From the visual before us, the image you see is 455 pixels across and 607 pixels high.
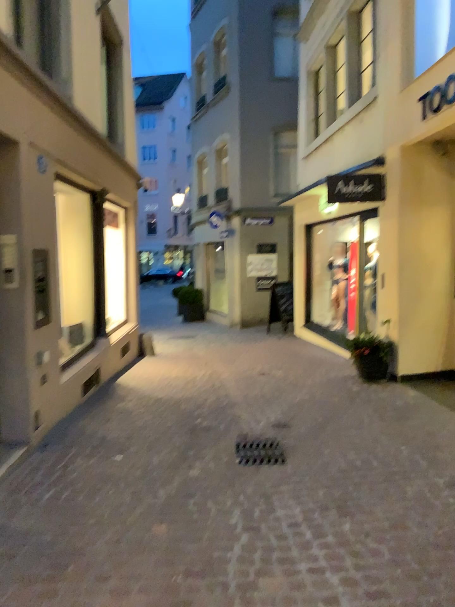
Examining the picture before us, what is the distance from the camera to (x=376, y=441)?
13.2 feet

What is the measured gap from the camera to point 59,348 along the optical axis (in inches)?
179

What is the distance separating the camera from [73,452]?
3.84 meters

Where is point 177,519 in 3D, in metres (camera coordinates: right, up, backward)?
(-0.27, -1.24, -2.82)

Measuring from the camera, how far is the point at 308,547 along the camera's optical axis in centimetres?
248

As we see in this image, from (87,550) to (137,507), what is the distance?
0.51 meters

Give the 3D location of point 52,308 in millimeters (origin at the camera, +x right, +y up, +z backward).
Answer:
(-1546, -101, -4461)

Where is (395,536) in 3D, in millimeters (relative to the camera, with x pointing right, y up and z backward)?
(864, -1219, -2568)

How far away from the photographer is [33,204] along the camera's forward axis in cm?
412

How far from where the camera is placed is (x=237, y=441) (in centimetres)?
411

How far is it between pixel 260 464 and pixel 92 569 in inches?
65.0

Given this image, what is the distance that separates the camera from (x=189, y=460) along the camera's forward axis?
12.3 feet

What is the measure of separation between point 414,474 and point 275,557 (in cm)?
137

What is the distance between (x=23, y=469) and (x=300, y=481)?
1.95 metres

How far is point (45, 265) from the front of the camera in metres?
4.40

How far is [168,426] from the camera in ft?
14.6

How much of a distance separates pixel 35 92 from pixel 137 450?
298 cm
